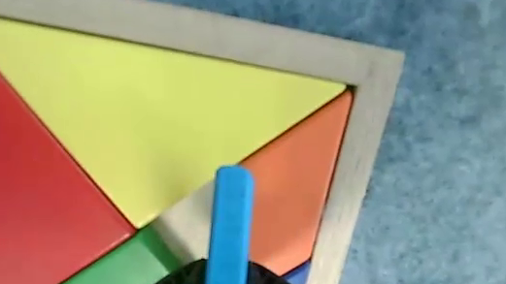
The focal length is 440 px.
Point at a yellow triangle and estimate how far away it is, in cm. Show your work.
Position in the image: (143, 105)
Endpoints: (118, 209), (150, 45)
Size in pixels = sqrt((150 - 118)^2 + (209 - 45)^2) = 167 px
Physical size: about 4.4 cm
Depth = focal length * physical size / size in pixels = 440 * 4.4 / 167 = 11.6 cm
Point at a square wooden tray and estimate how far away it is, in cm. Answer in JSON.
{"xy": [172, 25], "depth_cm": 10.6}
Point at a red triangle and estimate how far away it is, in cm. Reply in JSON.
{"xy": [12, 202], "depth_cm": 12.0}
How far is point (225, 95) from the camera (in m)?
0.112
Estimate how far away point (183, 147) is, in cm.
11.6
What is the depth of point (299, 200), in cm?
12.2
